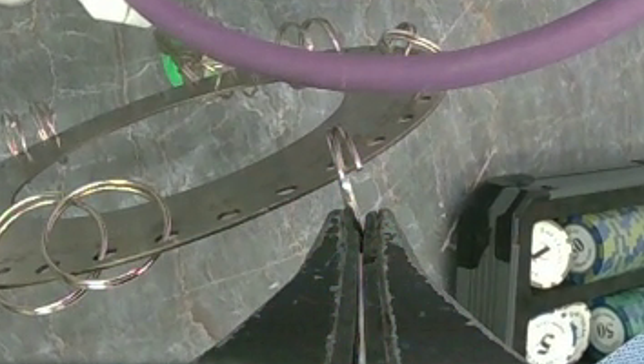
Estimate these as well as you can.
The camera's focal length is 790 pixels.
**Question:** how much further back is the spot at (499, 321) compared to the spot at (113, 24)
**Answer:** approx. 8.0 centimetres

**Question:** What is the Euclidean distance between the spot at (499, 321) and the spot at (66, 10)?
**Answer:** approx. 26.2 centimetres

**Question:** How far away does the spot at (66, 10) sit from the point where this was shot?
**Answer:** approx. 32.5 centimetres

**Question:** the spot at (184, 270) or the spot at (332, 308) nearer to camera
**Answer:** the spot at (332, 308)

